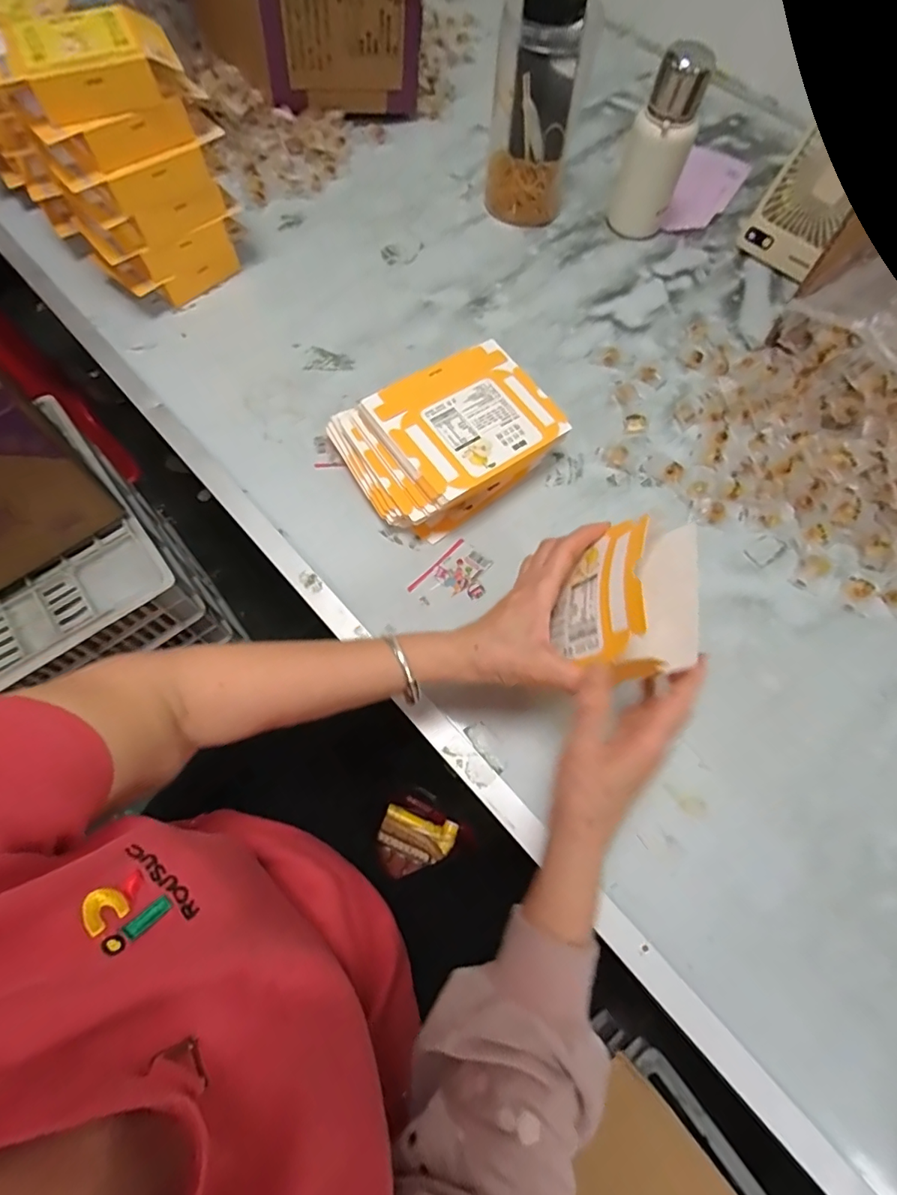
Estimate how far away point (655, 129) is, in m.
0.620
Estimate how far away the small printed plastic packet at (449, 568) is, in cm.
50.8
